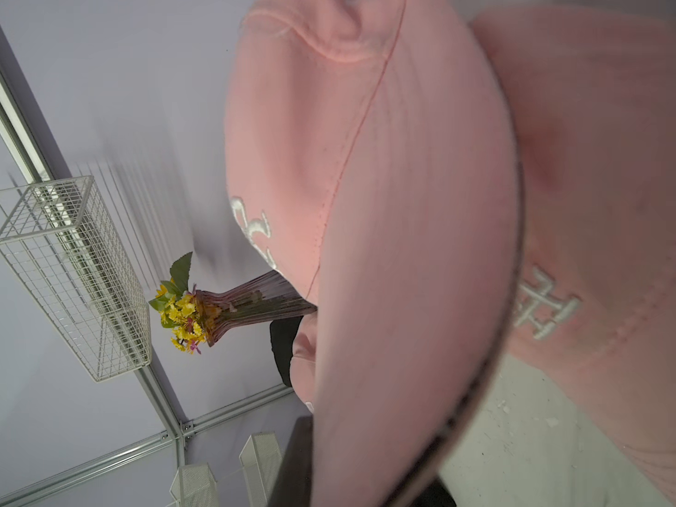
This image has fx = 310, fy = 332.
Input: What's the range from the camera to point (294, 217)? Use cm. Round it. Use a full sentence.
Output: The estimated depth of point (294, 217) from the camera is 13 cm.
Input: I want to know how far point (71, 35) is from the camera. Use cm. Round it. Use a full sentence.
Output: From the lens, point (71, 35) is about 40 cm away.
Input: ok so point (61, 433) and point (65, 319), which one is further away from the camera in this shot
Use a full sentence.
Output: Of point (61, 433) and point (65, 319), the more remote from the camera is point (61, 433).
Input: Estimate how far from the lens point (302, 176) is. Use cm. Round it. Use a full sentence.
Output: Measured from the camera, point (302, 176) is 13 cm away.
Input: Point (370, 480) or point (297, 41): which one is farther away from the camera? Use a full sentence.
Output: Out of point (370, 480) and point (297, 41), the one further from the camera is point (297, 41).
